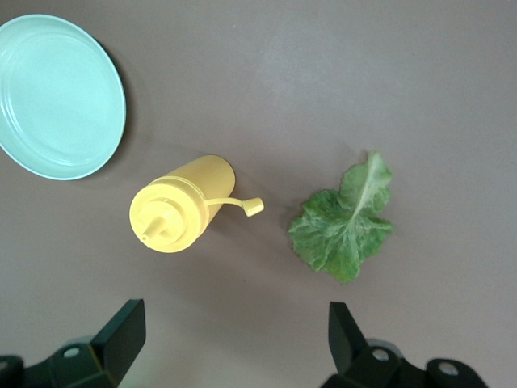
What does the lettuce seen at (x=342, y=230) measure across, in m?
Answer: 0.140 m.
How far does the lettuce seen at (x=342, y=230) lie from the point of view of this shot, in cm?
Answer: 39.2 cm.
